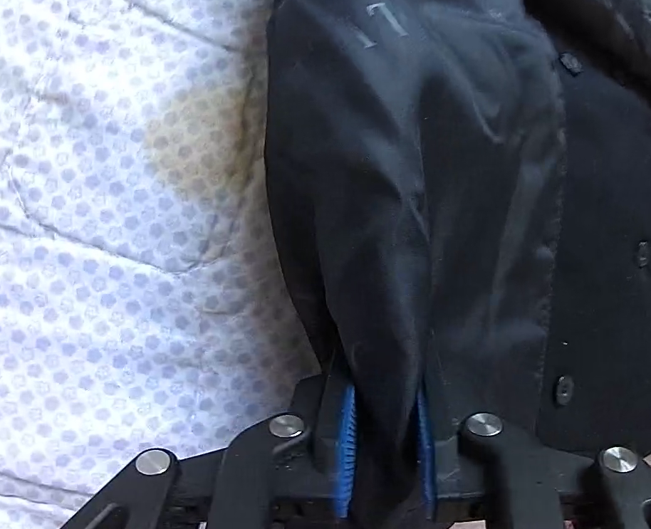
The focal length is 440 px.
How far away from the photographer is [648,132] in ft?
0.739

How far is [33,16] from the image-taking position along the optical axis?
0.090m

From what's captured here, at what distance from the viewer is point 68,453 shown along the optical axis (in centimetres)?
9.7

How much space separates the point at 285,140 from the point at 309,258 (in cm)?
3.0

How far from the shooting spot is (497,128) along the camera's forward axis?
0.132 m

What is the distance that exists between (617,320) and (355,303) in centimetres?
18.0

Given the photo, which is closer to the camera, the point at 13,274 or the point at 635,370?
the point at 13,274

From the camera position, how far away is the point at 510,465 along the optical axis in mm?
64

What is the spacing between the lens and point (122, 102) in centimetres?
10.4

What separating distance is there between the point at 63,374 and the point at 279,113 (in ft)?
0.291

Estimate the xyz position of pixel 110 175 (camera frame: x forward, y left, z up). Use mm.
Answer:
(103, 57, 22)

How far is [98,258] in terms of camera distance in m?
0.103

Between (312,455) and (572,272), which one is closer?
(312,455)

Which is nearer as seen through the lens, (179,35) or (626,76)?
(179,35)

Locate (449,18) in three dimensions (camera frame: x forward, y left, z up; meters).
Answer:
(0.124, -0.040, 0.082)

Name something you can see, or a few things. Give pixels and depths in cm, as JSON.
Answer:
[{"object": "large black buttoned coat", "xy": [469, 118], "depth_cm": 12.2}, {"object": "white quilted bed", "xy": [27, 90], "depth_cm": 9.1}]

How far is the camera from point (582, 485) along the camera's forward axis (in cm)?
6.1

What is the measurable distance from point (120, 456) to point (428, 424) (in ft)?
0.274
